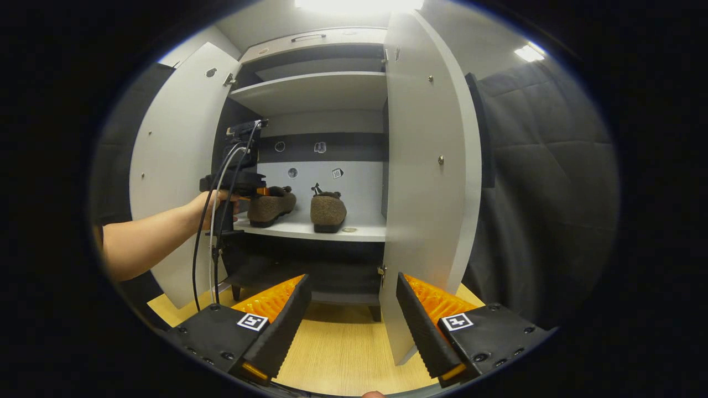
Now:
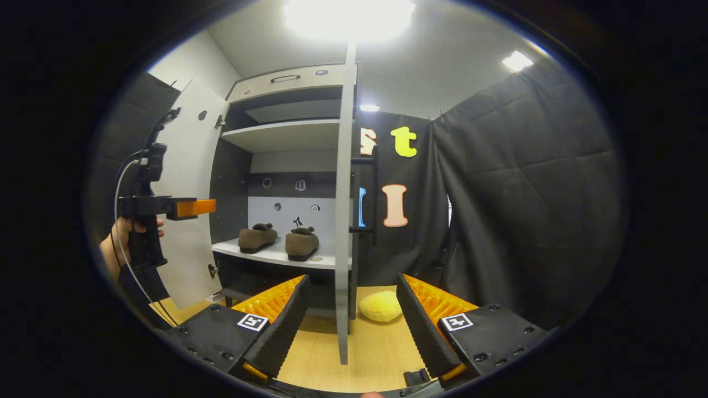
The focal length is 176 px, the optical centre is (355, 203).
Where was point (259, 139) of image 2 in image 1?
[275, 96]
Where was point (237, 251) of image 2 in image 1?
[247, 226]
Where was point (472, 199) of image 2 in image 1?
[497, 173]
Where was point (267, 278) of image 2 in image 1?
[283, 258]
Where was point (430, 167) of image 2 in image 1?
hidden
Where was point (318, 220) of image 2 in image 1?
[342, 186]
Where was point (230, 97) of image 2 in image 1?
[243, 58]
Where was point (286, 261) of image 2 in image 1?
[312, 233]
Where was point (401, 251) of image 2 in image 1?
hidden
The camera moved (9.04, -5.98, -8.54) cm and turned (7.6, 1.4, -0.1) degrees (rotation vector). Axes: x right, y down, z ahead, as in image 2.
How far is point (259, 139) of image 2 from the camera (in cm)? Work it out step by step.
In image 1: (275, 96)
Lens distortion: too large to triangulate
Estimated depth ≈ 54.8 cm
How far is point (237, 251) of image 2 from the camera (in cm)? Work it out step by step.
In image 1: (247, 226)
Lens distortion: too large to triangulate
Estimated depth ≈ 46.3 cm
